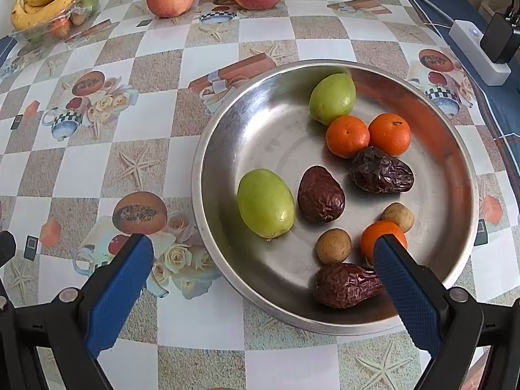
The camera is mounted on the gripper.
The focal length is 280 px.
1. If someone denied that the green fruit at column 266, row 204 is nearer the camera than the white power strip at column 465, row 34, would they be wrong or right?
wrong
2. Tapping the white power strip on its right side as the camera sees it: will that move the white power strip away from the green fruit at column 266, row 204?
no
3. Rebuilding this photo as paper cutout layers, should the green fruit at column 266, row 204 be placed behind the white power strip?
no
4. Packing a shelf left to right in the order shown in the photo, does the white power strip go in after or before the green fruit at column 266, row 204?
after
